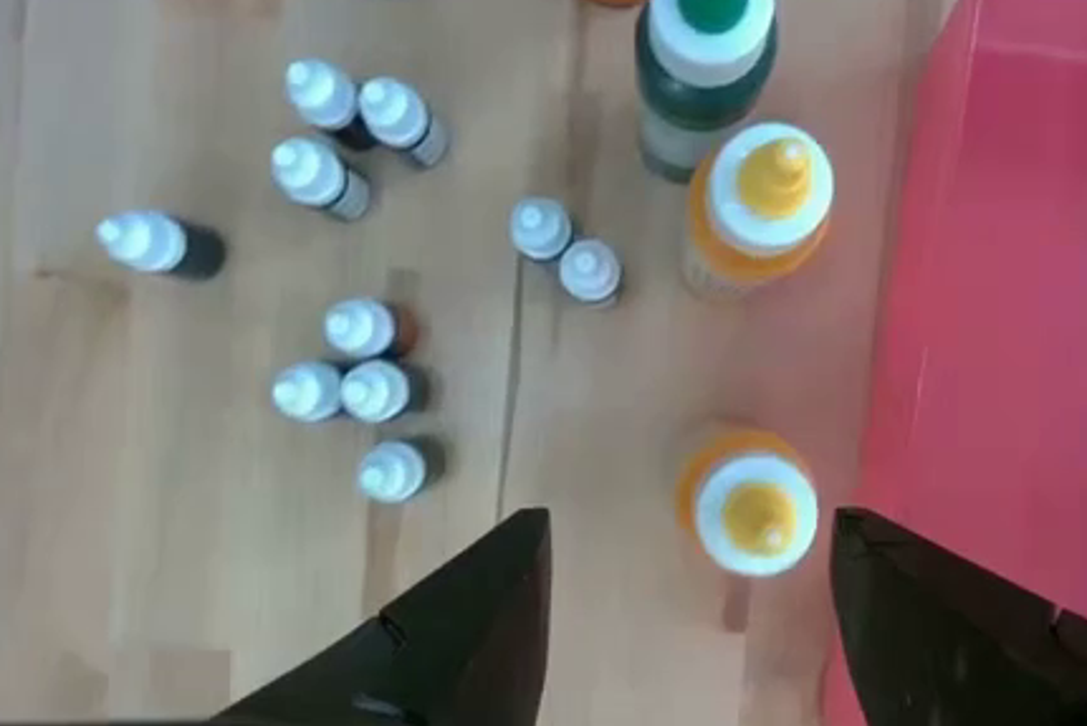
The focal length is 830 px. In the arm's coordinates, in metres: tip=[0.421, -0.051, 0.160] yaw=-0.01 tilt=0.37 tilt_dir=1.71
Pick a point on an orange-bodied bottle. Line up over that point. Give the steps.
Orange-bodied bottle: pixel (746, 499)
Where the gripper would land: (698, 505)
Gap right in the picture ≈ 0.010 m
Gap up in the picture ≈ 0.002 m
Picture right, in the arm's axes = (cos(yaw), sin(yaw)) = (cos(-0.01), sin(-0.01)) = (1.000, -0.010)
Picture up, in the arm's axes = (-sin(yaw), cos(yaw)) = (0.010, 1.000)
Move = gap right × picture right + gap up × picture up = 0.010 × (1.000, -0.010) + 0.002 × (0.010, 1.000) = (0.010, 0.002) m
New position = tip + move = (0.421, -0.051) + (0.010, 0.002) = (0.431, -0.049) m
Length of the move = √(0.010² + 0.002²) = 0.010 m
Lined up before the move (within 0.02 m)? 0.010 < 0.02, so yes
